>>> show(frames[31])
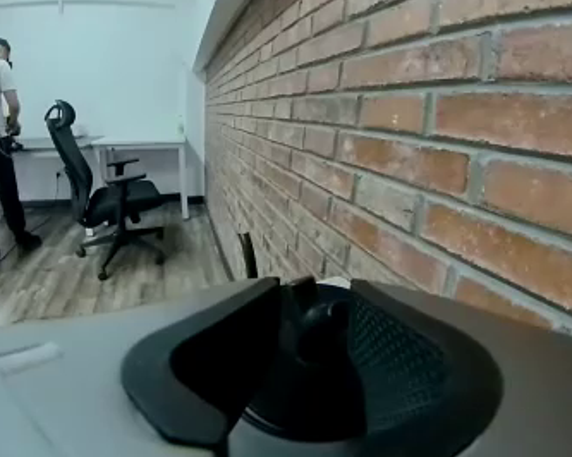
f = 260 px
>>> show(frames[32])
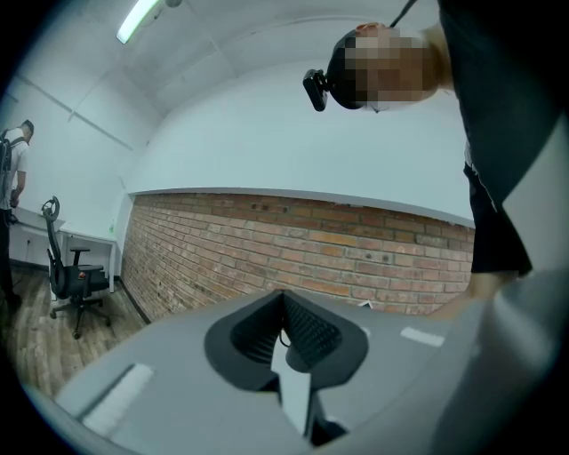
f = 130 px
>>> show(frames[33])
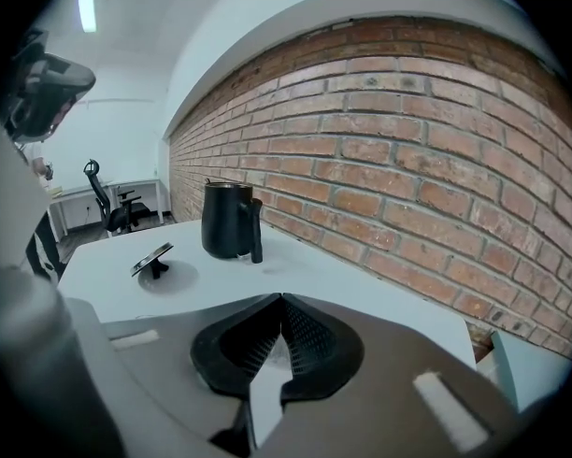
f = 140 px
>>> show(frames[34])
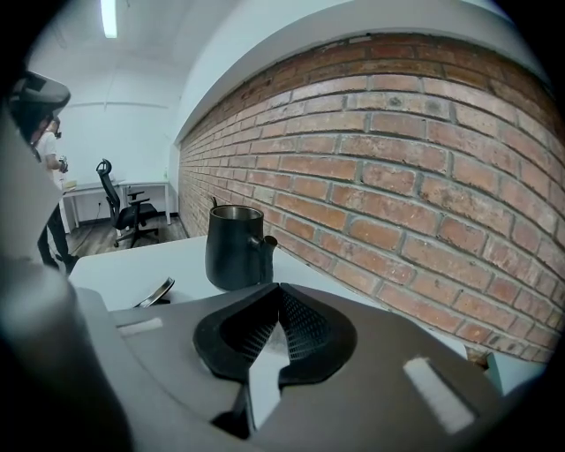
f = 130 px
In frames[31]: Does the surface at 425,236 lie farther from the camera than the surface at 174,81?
No
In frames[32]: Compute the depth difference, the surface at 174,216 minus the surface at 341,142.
Approximately 42.3 centimeters
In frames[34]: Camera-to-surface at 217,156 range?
Approximately 72.2 centimeters
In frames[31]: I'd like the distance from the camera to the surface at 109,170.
Approximately 204.8 centimeters
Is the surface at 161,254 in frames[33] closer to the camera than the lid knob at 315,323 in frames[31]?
No
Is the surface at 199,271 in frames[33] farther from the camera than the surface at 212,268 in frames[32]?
No
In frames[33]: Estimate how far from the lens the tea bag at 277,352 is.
Approximately 14.4 centimeters
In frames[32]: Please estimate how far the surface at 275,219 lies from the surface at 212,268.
Approximately 50.2 centimeters
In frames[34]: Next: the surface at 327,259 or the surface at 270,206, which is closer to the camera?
The surface at 327,259
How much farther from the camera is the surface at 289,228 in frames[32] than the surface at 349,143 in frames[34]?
42.6 centimeters
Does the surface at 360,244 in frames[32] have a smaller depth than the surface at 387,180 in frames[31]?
No
